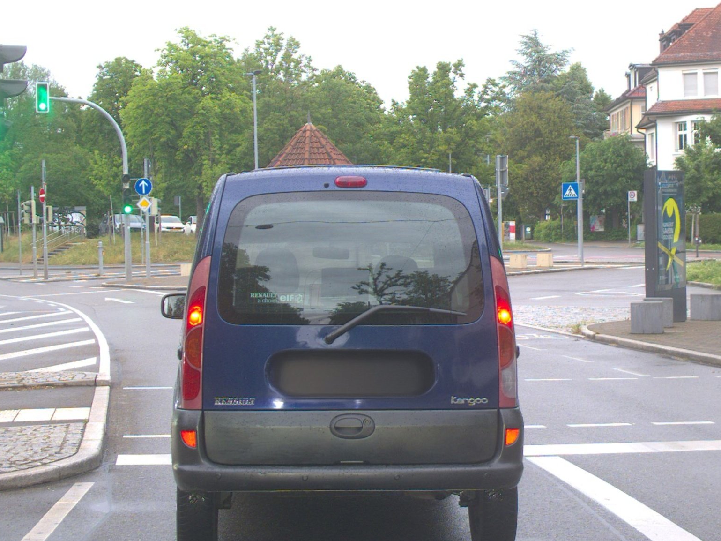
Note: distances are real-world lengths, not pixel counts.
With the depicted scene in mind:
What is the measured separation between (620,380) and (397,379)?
33.5 feet

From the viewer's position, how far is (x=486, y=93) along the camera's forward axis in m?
78.9

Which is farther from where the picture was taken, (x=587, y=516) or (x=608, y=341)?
(x=608, y=341)

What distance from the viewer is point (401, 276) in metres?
7.17

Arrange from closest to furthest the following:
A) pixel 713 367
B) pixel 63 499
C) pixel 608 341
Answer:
1. pixel 63 499
2. pixel 713 367
3. pixel 608 341

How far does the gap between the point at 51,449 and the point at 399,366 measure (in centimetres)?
428

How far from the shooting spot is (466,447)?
276 inches

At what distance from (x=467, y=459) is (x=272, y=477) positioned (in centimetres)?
87

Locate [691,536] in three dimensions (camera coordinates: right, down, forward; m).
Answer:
(1.71, 1.36, 8.26)

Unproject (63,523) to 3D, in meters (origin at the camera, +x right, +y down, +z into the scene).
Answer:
(-1.60, 1.36, 8.69)

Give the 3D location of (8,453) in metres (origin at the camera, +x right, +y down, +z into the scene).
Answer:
(-2.33, 1.20, 10.63)

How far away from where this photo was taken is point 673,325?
22.9 meters

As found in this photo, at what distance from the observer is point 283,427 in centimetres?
703

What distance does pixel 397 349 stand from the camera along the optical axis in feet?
23.2

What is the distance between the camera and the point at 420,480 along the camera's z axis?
22.9 feet

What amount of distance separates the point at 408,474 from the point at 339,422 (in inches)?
14.8

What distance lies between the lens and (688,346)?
809 inches

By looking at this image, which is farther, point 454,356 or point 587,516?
point 587,516

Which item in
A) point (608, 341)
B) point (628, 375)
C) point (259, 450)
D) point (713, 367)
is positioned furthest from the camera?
point (608, 341)

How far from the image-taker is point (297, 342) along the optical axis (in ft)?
23.1

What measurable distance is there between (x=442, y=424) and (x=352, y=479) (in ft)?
1.51

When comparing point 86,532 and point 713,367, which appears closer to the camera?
point 86,532

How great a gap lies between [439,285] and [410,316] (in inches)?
19.5
